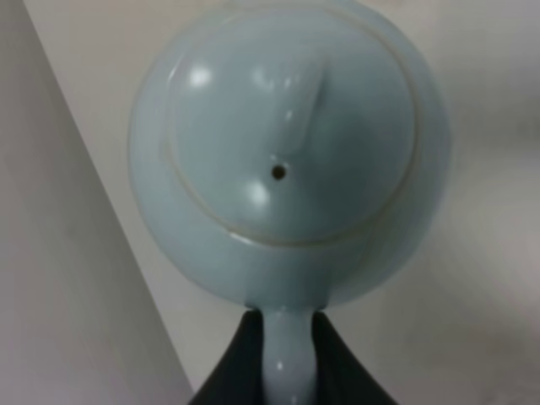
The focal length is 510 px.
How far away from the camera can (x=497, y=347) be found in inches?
7.43

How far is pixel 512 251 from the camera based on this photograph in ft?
0.58

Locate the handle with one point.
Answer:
(284,366)

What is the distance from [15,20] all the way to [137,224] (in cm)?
17.2

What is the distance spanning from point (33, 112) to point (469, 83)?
295mm

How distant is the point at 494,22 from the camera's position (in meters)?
0.16

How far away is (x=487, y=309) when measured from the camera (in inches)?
7.38

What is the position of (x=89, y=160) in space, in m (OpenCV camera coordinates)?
(-0.125, -0.028, 0.358)

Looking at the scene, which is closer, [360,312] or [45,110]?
[360,312]

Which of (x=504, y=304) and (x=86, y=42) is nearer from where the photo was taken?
(x=504, y=304)

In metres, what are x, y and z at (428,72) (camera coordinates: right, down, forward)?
(0.055, -0.045, 0.180)

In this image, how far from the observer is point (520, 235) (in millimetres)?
173

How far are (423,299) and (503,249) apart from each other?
4.0 centimetres

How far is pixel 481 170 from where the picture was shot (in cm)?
17.7

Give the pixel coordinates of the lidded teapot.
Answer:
(287, 160)

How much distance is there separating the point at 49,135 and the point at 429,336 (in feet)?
0.93

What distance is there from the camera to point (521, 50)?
0.16 m

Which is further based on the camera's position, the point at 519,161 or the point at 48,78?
the point at 48,78

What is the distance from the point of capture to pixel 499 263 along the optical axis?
0.18 metres
